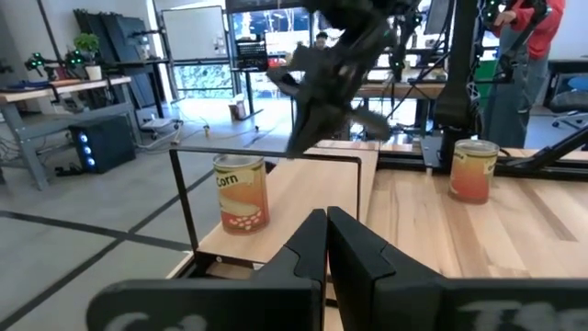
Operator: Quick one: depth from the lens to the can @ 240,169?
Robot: 14 in.
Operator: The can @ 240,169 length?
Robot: 4 in.
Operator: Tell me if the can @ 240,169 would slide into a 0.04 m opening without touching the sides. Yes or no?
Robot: No.
